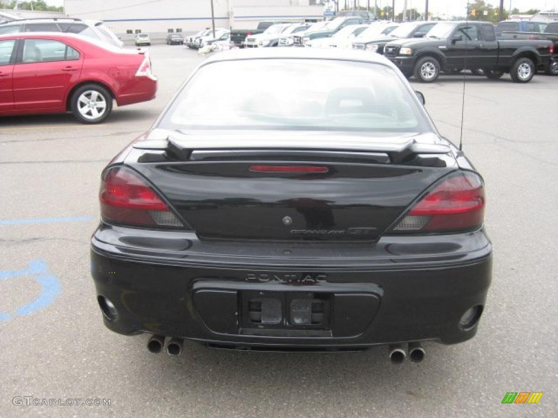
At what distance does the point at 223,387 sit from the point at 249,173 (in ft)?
3.62

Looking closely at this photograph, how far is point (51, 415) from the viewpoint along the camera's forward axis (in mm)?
2812

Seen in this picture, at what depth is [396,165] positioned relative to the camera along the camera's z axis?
268 cm

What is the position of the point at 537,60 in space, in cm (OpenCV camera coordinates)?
(831, -480, 1988)

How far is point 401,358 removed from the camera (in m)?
2.81

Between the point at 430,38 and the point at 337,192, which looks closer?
the point at 337,192

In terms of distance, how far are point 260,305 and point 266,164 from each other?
2.01 feet

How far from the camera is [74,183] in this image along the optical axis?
7051 mm

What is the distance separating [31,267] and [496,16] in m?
75.6

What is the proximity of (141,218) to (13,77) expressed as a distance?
882 cm

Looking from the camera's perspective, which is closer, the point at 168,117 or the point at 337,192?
the point at 337,192

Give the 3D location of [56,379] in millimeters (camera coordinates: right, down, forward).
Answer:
(-1114, 855, 3096)

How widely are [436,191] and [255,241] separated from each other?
82cm

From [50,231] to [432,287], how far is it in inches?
151

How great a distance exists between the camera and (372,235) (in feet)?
8.80

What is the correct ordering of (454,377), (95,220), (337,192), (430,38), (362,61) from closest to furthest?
1. (337,192)
2. (454,377)
3. (362,61)
4. (95,220)
5. (430,38)

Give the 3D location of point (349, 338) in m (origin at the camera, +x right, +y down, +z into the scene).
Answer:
(0.30, 0.56, 2.68)

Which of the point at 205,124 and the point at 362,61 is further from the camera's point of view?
the point at 362,61

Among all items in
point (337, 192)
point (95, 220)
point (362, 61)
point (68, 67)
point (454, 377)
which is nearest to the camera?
point (337, 192)

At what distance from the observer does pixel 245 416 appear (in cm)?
280

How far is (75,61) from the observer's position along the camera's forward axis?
10672 mm

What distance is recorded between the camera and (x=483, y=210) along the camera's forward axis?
2.89 m

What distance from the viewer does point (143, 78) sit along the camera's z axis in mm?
11125
